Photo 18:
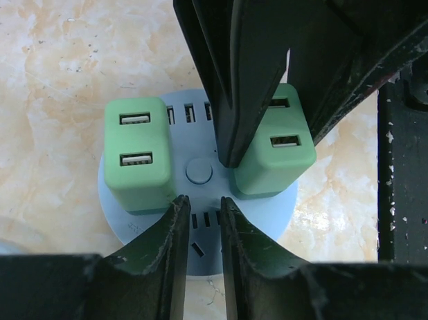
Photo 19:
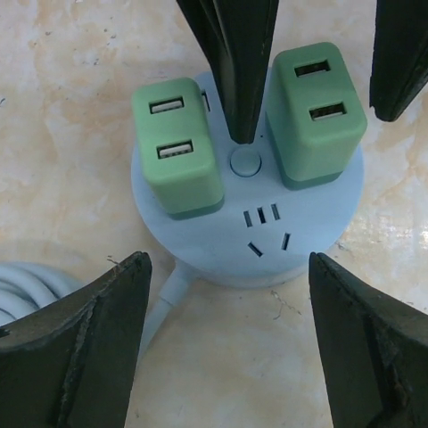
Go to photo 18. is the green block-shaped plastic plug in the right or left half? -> right
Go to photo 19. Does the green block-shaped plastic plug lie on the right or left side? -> right
